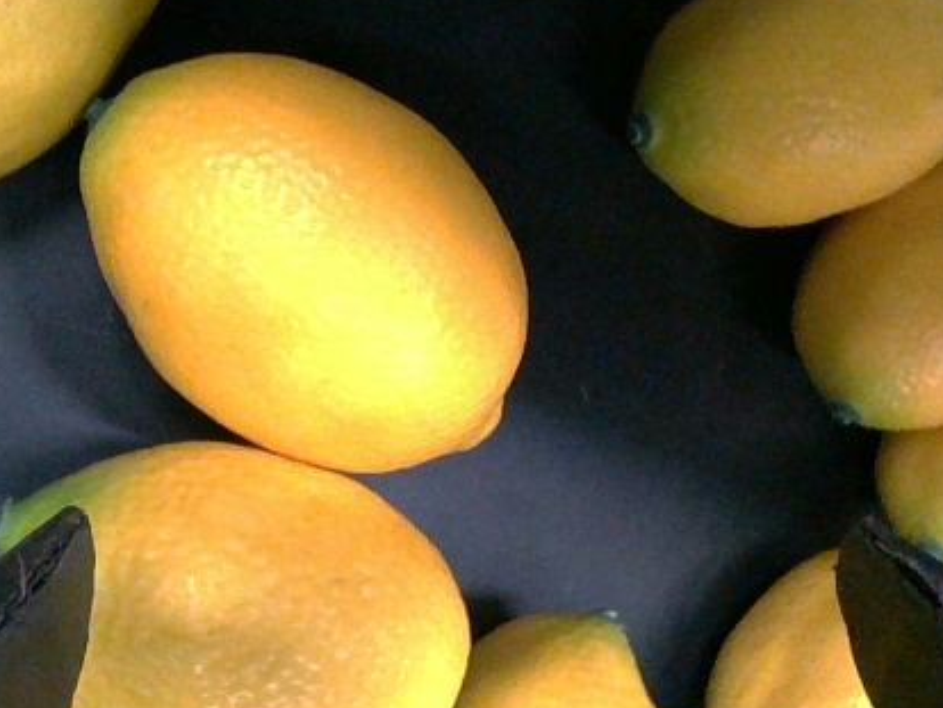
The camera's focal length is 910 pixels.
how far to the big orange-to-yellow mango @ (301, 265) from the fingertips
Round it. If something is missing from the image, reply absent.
approx. 2 in
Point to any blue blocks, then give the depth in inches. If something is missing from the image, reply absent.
absent
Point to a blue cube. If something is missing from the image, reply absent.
absent
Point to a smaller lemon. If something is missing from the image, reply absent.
(812, 85)
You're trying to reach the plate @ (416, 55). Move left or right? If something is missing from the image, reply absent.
absent
